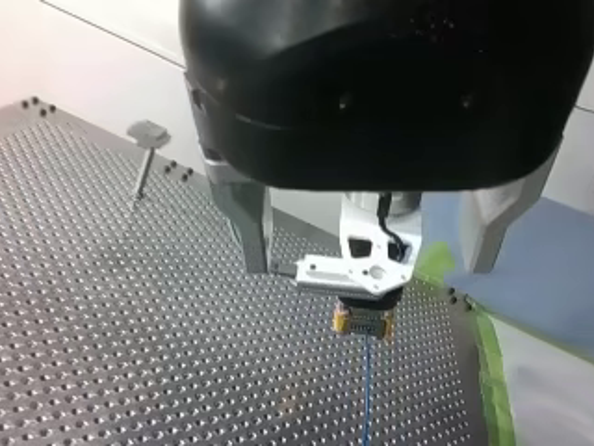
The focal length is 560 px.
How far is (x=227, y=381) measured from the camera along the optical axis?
584 millimetres

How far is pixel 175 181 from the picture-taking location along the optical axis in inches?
35.98

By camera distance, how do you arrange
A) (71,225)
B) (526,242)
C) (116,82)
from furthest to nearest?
(116,82) → (526,242) → (71,225)

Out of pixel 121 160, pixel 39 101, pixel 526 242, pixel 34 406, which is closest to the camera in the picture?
pixel 34 406

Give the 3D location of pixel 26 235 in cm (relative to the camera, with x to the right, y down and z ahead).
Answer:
(-30.6, 1.4, 65.7)

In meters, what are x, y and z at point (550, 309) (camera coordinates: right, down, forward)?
(0.501, 0.171, 1.092)

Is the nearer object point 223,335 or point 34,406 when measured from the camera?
point 34,406

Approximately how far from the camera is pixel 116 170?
868 millimetres

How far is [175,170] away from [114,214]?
0.201 m

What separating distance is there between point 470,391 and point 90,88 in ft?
3.653

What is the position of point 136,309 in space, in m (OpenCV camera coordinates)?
(-0.175, 0.095, 0.624)

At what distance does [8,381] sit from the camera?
48.7 cm

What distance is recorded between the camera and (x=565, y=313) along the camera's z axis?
109.6 cm

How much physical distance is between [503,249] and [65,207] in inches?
33.98

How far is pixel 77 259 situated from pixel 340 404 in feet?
1.118

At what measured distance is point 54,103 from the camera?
4.661 feet

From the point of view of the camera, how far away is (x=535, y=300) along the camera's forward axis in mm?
1104

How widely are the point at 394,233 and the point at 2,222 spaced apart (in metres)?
0.450

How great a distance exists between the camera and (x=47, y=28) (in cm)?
134.3

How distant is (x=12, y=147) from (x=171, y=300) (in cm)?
34.0

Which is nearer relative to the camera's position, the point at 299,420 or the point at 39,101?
the point at 299,420

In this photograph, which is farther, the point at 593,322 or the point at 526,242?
the point at 526,242

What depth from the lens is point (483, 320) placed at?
37.04 inches
